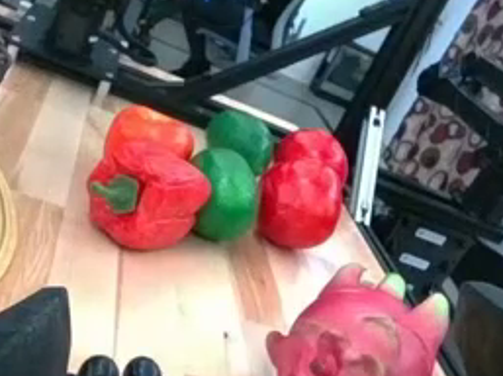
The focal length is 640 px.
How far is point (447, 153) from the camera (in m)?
3.02
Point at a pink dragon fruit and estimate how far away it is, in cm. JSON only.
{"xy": [353, 357], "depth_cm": 32.6}
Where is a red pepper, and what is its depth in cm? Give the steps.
Location: (149, 190)
Edges: (96, 169), (192, 226)
Size in the image = sqrt((192 - 96)^2 + (226 - 169)^2) = 112 px
Physical size: about 8.4 cm
Depth = focal length * physical size / size in the image = 640 * 8.4 / 112 = 48.0 cm
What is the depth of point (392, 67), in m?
0.78
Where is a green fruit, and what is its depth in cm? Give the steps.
Location: (228, 216)
Edges: (223, 149), (226, 239)
Size in the image = sqrt((226 - 223)^2 + (239 - 149)^2) = 90 px
Physical size: about 7.6 cm
Depth = focal length * physical size / size in the image = 640 * 7.6 / 90 = 54.0 cm
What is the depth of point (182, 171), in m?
0.47
